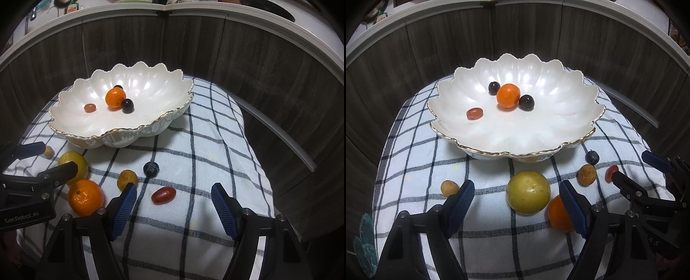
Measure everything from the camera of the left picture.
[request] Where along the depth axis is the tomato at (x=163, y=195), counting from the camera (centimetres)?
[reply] roughly 14.4 centimetres
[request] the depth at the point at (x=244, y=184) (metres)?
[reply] roughly 0.166 metres
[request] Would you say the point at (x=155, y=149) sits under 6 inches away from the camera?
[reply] no
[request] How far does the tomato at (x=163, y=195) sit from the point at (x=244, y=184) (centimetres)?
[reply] roughly 11.4 centimetres
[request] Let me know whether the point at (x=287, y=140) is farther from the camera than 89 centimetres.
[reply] no
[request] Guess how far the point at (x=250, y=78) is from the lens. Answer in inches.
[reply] roughly 15.0 inches
